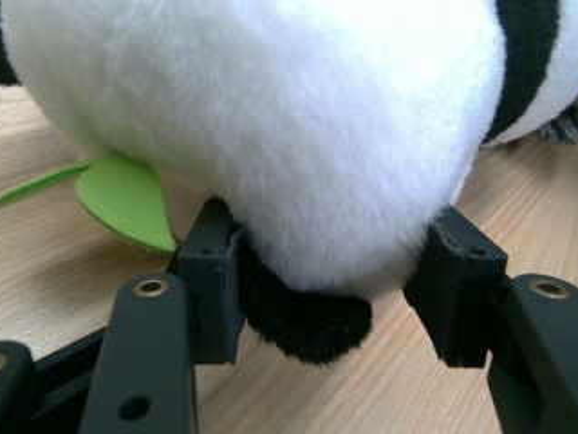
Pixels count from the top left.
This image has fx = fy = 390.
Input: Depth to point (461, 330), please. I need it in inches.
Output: In this image, the depth of point (461, 330) is roughly 2.9 inches.
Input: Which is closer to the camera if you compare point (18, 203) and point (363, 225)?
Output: Weighing point (18, 203) against point (363, 225) for camera distance, the nearer is point (363, 225).
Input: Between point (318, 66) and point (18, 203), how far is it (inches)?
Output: Between point (18, 203) and point (318, 66), the distance is 4.4 inches.
